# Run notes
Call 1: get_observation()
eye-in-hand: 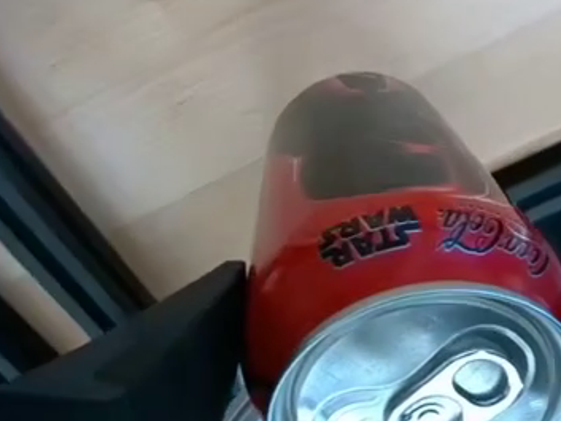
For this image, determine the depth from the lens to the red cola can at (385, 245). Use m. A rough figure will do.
The depth is 0.08 m.

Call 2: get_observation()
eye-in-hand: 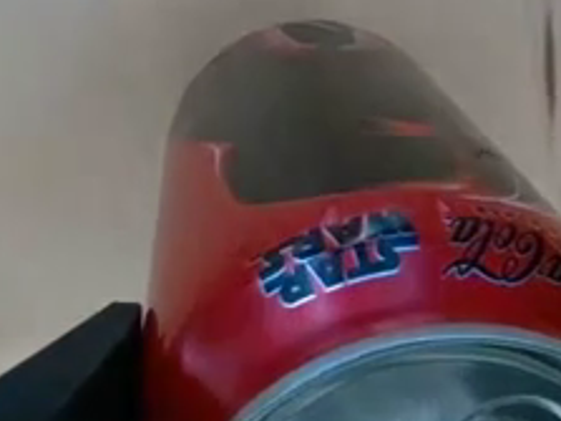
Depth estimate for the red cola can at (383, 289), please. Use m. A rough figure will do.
Approximately 0.08 m.

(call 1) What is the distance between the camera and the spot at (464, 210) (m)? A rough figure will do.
It's roughly 0.08 m from the lens.

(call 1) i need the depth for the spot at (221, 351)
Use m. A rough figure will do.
Somewhere near 0.09 m.

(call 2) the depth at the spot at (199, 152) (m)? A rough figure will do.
The depth is 0.12 m.

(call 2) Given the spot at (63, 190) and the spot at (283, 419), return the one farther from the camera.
The spot at (63, 190), by depth.

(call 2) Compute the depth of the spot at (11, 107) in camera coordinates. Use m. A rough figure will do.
It's 0.19 m away.

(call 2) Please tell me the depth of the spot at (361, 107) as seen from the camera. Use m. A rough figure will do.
Estimated at 0.11 m.

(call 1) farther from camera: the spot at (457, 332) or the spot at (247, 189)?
The more distant is the spot at (247, 189).

